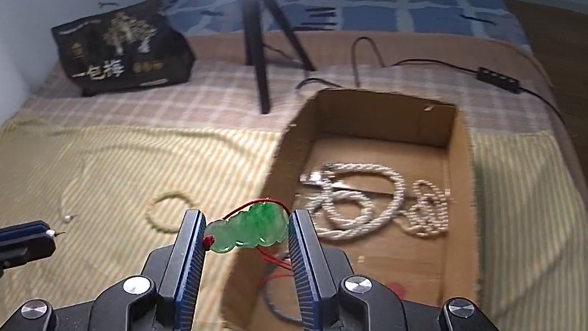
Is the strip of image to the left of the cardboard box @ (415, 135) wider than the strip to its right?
yes
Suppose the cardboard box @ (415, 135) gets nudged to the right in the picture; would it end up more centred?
no
